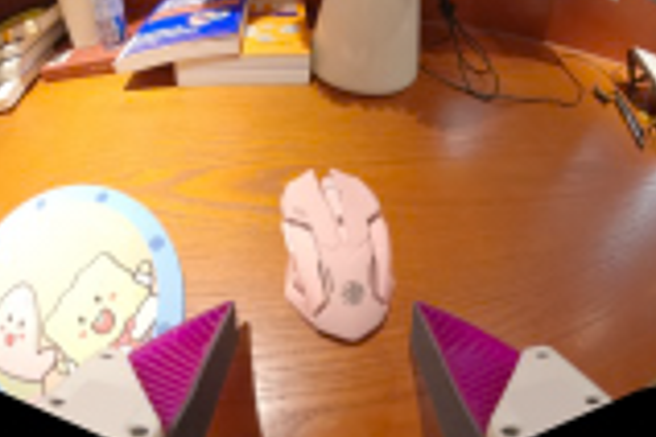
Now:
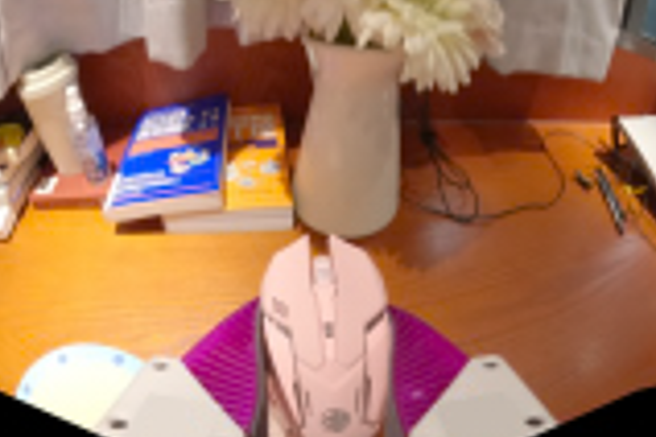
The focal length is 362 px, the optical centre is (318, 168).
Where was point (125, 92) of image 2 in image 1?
out of view
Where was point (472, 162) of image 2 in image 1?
[491, 59]
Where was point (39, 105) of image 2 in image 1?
out of view
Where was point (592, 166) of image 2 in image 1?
[609, 89]
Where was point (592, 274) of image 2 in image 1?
[615, 171]
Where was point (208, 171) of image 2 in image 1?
[227, 23]
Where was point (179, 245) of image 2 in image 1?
[189, 95]
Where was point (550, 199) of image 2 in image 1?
[571, 100]
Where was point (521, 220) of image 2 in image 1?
[542, 110]
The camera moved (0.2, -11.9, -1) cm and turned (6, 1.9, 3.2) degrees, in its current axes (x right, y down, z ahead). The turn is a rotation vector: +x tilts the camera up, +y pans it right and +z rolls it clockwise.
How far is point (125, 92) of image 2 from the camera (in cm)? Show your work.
Same point in image 1: out of view, so can't triangulate
Estimated depth ≈ 48.9 cm
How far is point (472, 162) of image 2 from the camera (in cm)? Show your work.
Same point in image 1: (491, 59)
Lens distortion: too large to triangulate
Estimated depth ≈ 52.2 cm
